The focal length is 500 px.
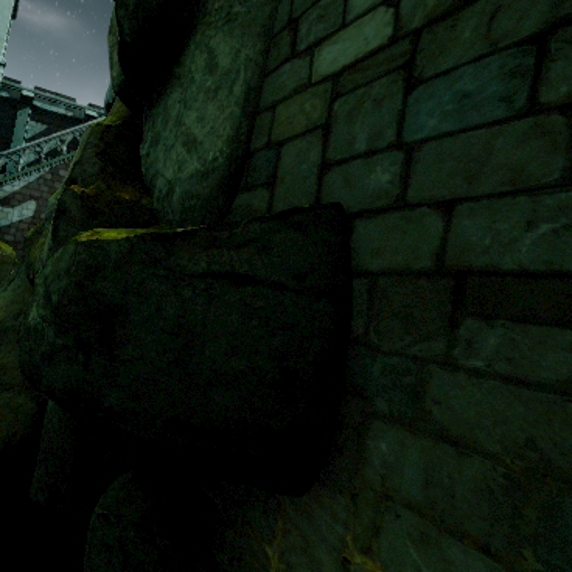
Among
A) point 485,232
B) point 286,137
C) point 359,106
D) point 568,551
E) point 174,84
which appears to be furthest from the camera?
point 174,84

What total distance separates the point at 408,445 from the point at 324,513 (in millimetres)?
942

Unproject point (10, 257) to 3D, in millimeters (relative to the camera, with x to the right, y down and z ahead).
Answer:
(-11344, -1216, 19495)

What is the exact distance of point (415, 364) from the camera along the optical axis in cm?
310

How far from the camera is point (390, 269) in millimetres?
3375

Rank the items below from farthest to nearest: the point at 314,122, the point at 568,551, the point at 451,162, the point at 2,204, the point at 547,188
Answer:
1. the point at 2,204
2. the point at 314,122
3. the point at 451,162
4. the point at 547,188
5. the point at 568,551

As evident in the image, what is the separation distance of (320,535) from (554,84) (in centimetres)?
313

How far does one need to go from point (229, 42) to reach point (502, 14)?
381 cm

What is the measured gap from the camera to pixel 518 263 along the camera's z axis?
104 inches

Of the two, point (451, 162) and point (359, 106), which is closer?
point (451, 162)

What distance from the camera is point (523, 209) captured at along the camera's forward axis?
2653 millimetres

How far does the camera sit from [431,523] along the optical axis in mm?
2863

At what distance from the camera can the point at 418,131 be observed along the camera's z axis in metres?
3.34

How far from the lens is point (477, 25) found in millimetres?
3045

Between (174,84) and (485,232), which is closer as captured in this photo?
(485,232)

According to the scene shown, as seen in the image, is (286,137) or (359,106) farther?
(286,137)

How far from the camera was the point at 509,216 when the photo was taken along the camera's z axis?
2.71 metres

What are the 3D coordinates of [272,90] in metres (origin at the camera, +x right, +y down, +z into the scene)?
(-0.15, -2.09, 5.18)

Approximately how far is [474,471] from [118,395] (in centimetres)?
267

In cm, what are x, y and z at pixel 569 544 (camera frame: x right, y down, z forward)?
(119, 108, 229)

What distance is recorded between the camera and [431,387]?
298cm

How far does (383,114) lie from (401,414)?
210cm

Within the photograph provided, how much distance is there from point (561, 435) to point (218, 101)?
16.3 ft
